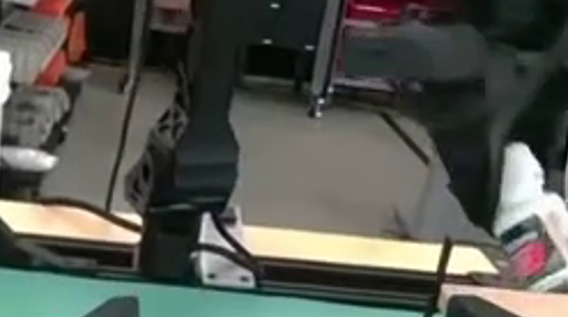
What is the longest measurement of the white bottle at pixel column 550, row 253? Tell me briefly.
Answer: Best guess, 6.0 cm.
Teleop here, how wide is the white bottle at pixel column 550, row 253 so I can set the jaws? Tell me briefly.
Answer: Close to 3.4 cm.
